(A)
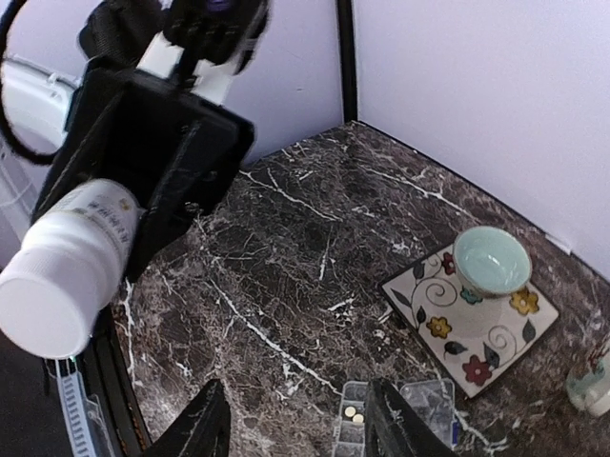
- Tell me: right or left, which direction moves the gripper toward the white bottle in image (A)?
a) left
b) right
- a
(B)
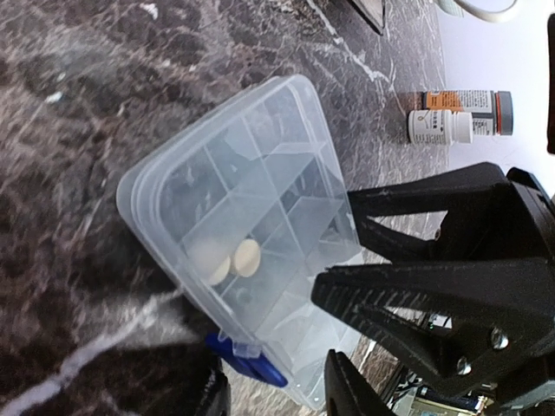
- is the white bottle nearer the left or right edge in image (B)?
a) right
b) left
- a
